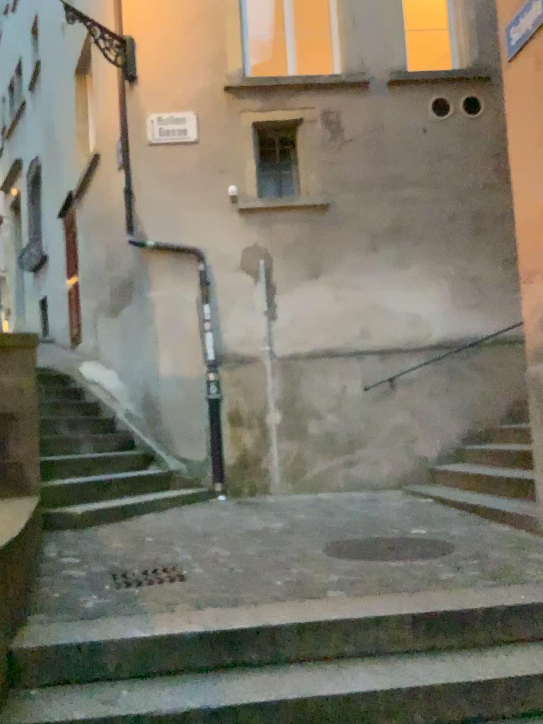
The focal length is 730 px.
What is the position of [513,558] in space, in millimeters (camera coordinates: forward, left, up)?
(3546, -1180, -957)

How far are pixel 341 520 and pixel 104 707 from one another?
2.78m

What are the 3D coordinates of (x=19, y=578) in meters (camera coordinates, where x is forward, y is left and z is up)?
(2.71, 0.96, -0.82)

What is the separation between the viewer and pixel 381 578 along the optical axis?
10.7 ft

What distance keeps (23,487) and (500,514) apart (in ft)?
10.3

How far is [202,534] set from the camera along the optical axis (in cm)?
474

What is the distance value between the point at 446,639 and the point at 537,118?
2.85 meters

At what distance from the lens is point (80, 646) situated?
8.72 ft

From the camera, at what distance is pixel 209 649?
270 cm

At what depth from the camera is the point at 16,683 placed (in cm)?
245

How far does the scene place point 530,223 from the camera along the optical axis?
4.19 meters

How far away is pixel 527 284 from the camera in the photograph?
4289 mm

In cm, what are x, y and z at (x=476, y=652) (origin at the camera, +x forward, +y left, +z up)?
(267, -75, -107)

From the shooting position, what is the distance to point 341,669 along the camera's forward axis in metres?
2.56

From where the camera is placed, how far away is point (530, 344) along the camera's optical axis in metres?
4.33
